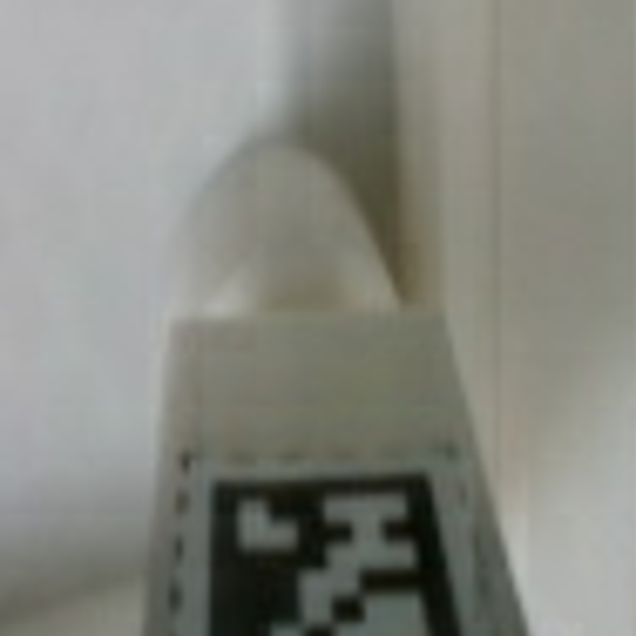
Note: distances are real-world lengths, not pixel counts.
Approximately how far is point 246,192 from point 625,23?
0.165ft

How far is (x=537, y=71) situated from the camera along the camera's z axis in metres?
0.131

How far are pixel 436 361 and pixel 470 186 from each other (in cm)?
3.4

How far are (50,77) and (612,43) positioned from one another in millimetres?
73

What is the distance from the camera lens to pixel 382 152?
156 millimetres

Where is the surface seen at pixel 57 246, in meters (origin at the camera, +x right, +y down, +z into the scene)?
(-0.037, -0.006, 0.149)

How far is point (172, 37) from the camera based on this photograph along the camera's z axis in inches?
5.77

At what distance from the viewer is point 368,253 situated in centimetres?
14.7

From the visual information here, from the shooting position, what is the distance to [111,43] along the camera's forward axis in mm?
145

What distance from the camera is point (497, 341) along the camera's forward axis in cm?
13.7

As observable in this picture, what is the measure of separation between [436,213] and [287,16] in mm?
29

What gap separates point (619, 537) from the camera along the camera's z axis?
146 millimetres

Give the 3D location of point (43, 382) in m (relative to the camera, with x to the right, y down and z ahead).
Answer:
(-0.040, 0.005, 0.152)

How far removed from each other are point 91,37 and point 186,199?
0.060 ft

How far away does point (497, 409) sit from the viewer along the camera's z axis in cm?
13.9

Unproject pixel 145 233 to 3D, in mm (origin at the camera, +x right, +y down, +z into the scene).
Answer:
(-25, -7, 151)

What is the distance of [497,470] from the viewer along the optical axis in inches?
5.54

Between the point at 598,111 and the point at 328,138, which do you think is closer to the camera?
the point at 598,111

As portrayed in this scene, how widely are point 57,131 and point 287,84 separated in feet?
0.106
